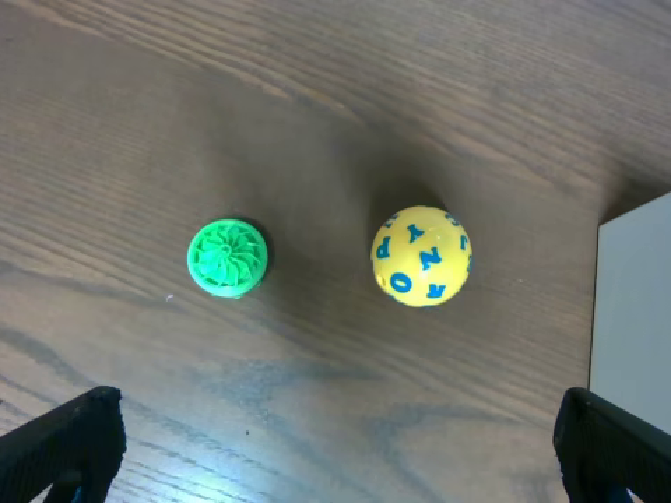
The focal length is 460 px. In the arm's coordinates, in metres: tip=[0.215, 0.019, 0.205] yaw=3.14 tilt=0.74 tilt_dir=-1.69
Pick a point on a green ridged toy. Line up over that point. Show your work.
Green ridged toy: pixel (228, 246)
Spot straight below the gripper: (295, 391)
Gap right in the image ≈ -0.047 m
Gap up in the image ≈ 0.090 m
Image right, in the arm's axes = (cos(yaw), sin(yaw)) = (cos(3.14), sin(3.14)) = (-1.000, 0.002)
Image up, in the arm's axes = (-sin(yaw), cos(yaw)) = (-0.002, -1.000)
Move = gap right × image right + gap up × image up = -0.047 × (-1.000, 0.002) + 0.090 × (-0.002, -1.000) = (0.047, -0.090) m
Goal = tip + move = (0.215, 0.019) + (0.047, -0.090) = (0.262, -0.071) m
Length of the move = √(0.047² + (-0.090)²) = 0.102 m
Already lined up (within 0.02 m)? 0.102 ≥ 0.02, so no
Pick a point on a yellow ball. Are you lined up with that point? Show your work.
Yellow ball: pixel (421, 252)
Spot straight below the gripper: (295, 391)
Gap right in the image ≈ 0.069 m
Gap up in the image ≈ 0.081 m
Image right, in the arm's axes = (cos(yaw), sin(yaw)) = (cos(3.14), sin(3.14)) = (-1.000, 0.002)
Image up, in the arm's axes = (-sin(yaw), cos(yaw)) = (-0.002, -1.000)
Move = gap right × image right + gap up × image up = 0.069 × (-1.000, 0.002) + 0.081 × (-0.002, -1.000) = (-0.069, -0.081) m
Goal = tip + move = (0.215, 0.019) + (-0.069, -0.081) = (0.146, -0.062) m
Length of the move = √((-0.069)² + (-0.081)²) = 0.106 m
Lined up (within 0.02 m)? 0.106 ≥ 0.02, so no
